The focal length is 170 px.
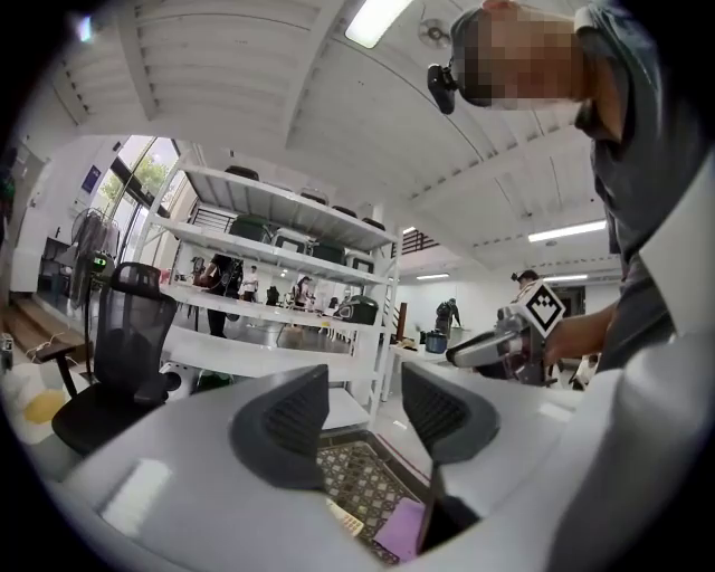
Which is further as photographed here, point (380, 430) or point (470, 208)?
point (470, 208)

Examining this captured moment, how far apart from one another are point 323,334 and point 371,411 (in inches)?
147.03

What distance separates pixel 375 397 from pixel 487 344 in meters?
1.428

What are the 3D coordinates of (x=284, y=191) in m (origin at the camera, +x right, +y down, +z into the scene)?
(-0.527, -0.655, 1.017)

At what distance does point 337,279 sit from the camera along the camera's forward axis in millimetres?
1793

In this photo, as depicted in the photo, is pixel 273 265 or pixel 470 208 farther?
pixel 470 208

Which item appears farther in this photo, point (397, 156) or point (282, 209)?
point (397, 156)

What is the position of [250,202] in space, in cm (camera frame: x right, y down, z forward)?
(-90.2, -68.8, 116.0)

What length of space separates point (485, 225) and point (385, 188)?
74.08 inches

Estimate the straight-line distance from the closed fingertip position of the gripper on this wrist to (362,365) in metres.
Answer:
1.610

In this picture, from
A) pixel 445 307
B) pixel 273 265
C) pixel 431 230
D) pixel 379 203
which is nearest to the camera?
pixel 273 265

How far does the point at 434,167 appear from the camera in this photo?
1.631 m

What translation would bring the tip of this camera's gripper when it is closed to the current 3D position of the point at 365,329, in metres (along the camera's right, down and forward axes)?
(0.036, 0.296, 1.230)

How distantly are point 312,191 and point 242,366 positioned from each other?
145.2cm

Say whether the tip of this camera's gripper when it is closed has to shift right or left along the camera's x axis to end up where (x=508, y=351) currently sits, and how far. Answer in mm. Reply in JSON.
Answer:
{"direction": "right", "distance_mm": 207}

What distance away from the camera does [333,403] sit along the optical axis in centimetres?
142.3

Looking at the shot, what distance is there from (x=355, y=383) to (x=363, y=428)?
520 millimetres

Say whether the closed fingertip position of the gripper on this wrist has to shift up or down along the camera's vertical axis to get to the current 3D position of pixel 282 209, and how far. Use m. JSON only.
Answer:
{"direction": "up", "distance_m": 0.683}

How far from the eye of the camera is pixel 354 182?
190.4 centimetres

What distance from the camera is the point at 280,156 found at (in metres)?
1.472

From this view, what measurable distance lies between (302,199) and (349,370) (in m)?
1.415

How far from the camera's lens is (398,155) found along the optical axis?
62.50 inches

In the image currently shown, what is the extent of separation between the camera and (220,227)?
4730mm

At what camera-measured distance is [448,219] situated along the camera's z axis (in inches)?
102.74

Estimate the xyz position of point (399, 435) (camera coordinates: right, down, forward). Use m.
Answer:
(0.374, 1.438, 1.285)

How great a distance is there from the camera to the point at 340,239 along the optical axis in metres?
1.750

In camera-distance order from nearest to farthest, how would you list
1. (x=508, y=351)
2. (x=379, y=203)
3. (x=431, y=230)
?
(x=508, y=351) < (x=379, y=203) < (x=431, y=230)
